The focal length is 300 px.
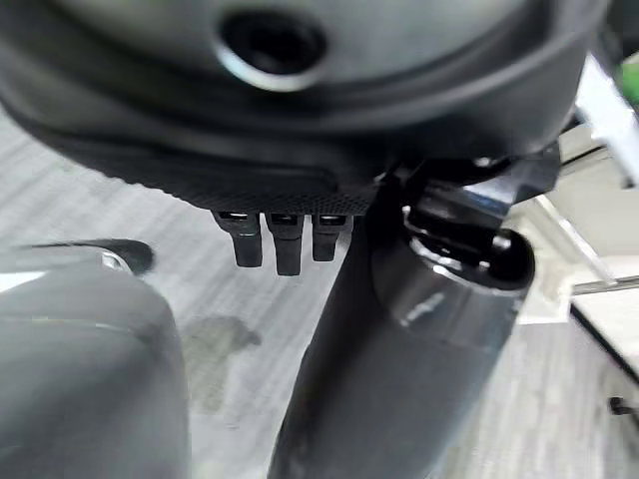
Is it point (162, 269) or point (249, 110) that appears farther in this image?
point (162, 269)

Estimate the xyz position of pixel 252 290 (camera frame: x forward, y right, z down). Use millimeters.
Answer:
(620, -168, 79)

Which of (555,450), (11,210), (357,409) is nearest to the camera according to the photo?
(357,409)

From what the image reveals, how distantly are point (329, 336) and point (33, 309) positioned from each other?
200 millimetres

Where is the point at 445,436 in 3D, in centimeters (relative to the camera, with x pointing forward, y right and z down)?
(7.1, 2.6, 4.3)

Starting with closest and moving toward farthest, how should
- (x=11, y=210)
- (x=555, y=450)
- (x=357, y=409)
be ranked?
(x=357, y=409) → (x=11, y=210) → (x=555, y=450)

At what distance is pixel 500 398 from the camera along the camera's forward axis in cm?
86.3

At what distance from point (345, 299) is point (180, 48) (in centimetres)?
5.7

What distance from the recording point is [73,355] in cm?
16.4

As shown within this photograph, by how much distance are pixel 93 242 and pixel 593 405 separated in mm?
1503

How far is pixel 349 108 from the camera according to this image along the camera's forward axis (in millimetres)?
52

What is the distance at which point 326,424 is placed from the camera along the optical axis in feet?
0.27

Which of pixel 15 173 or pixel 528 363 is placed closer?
pixel 15 173

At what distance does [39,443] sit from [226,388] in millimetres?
470

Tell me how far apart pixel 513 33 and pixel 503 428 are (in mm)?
1057

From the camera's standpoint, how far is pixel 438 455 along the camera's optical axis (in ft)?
0.25

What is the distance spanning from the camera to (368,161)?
6.2 centimetres

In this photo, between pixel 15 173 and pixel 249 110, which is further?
pixel 15 173

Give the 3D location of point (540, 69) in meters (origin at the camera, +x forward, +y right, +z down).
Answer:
(0.048, 0.033, -0.029)

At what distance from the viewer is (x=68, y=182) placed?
1.702ft

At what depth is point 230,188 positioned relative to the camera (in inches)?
2.83

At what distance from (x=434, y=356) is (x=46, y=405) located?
18.4cm

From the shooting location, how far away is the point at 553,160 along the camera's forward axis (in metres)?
0.07
